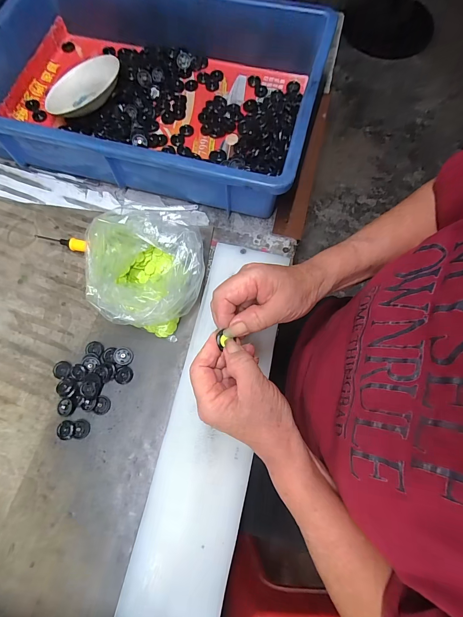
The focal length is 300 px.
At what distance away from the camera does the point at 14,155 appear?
1.316 ft

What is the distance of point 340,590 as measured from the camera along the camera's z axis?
0.203 m

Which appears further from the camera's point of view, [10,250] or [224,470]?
[10,250]

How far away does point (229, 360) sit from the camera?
0.239 metres

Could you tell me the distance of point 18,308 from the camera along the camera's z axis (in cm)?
35.0

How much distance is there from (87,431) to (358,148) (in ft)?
4.457

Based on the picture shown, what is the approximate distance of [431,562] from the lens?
0.155 m

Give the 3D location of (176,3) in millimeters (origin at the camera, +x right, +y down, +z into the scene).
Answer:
(-75, -404, 444)

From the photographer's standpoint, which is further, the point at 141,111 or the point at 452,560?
the point at 141,111

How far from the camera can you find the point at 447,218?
0.288 metres

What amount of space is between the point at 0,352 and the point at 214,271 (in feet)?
0.866

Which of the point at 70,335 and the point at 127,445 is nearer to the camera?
the point at 127,445

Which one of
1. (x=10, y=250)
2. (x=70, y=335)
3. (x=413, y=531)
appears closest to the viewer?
(x=413, y=531)

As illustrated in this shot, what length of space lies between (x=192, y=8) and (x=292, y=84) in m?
0.163

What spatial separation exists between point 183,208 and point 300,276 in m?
0.214

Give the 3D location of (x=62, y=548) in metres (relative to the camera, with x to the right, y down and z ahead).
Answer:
(-0.164, 0.234, 0.258)

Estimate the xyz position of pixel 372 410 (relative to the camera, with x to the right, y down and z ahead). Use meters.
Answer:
(0.100, 0.074, 0.205)

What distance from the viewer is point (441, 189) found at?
30.3 cm

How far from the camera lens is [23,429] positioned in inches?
11.81

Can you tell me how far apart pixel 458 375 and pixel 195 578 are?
27.8cm

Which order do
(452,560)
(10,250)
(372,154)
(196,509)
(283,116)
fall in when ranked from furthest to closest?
(372,154) > (283,116) > (10,250) > (196,509) > (452,560)

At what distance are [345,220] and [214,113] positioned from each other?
83.7 cm

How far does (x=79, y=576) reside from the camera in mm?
250
